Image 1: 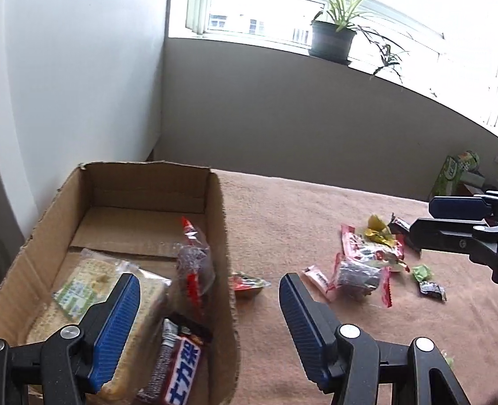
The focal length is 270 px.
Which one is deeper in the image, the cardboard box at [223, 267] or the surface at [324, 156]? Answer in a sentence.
Depth comparison of the surface at [324, 156] and the cardboard box at [223, 267]: the farther is the surface at [324, 156].
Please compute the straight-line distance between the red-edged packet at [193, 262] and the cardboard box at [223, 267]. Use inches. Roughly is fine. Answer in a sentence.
A straight line from the red-edged packet at [193, 262] to the cardboard box at [223, 267] would be 1 inch long.
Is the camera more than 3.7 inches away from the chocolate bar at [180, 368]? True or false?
True
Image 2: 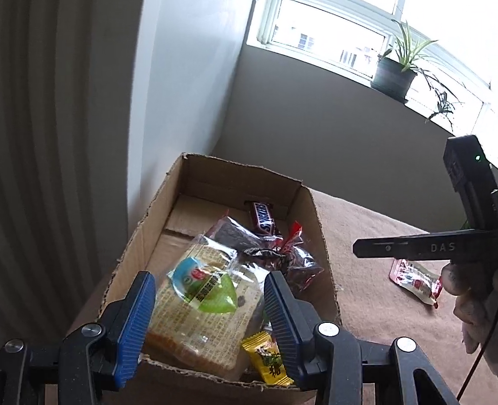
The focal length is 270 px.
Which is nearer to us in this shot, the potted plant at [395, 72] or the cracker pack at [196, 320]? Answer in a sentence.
Between the potted plant at [395, 72] and the cracker pack at [196, 320], the one that comes first in depth is the cracker pack.
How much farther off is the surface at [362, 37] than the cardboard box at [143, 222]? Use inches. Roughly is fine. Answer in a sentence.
Along the optical axis, the surface at [362, 37] is offset behind the cardboard box at [143, 222] by 41 inches.
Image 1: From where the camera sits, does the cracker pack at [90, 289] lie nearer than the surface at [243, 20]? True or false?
True
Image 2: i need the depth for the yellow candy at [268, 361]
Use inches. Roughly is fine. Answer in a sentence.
The distance between the lens and the yellow candy at [268, 361] is 7 inches.
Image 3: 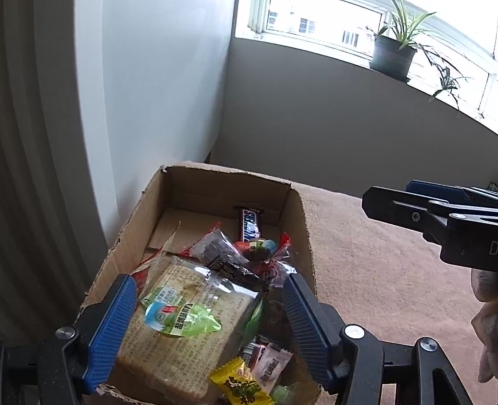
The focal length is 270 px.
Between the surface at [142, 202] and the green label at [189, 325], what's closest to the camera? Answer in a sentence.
In the depth comparison of the surface at [142, 202] and the green label at [189, 325], the closer one is the green label at [189, 325].
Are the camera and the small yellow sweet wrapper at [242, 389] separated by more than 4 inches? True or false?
True
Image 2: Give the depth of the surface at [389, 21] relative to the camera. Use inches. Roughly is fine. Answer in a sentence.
The range from the camera to the surface at [389, 21] is 45 inches.
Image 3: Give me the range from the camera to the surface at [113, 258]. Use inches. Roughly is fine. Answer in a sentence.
The estimated depth of the surface at [113, 258] from the camera is 8 inches.
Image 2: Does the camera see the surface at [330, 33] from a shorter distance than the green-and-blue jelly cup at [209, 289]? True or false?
False
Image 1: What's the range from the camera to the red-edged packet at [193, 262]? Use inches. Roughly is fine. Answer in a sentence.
Along the camera's viewing axis, the red-edged packet at [193, 262] is 8 inches out.
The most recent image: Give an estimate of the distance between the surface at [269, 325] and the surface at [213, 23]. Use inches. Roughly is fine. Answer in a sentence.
The vector from the surface at [269, 325] to the surface at [213, 23] has a length of 21 inches.
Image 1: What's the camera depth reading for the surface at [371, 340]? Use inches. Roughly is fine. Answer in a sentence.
Relative to the camera, the surface at [371, 340] sits at a depth of 3 inches.
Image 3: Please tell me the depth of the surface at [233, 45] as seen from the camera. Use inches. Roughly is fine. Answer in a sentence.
The camera sees the surface at [233, 45] at a depth of 27 inches.
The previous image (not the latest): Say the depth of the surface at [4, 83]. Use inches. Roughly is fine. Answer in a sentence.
The distance from the camera to the surface at [4, 83] is 6 inches.
